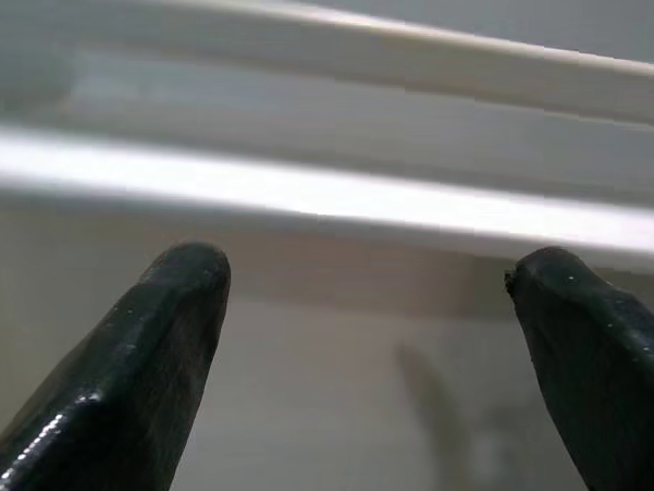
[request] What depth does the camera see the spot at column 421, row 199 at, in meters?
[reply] 0.133 m, roughly.
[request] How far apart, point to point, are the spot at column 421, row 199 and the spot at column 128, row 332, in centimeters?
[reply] approx 9.5 cm
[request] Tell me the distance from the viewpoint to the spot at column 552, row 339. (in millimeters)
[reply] The camera is 81 mm from the spot at column 552, row 339.
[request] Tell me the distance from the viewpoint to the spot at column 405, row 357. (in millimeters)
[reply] About 235 mm.
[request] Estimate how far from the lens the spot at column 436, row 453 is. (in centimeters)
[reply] Estimated at 27.1 cm.
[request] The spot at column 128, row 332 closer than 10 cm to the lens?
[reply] Yes
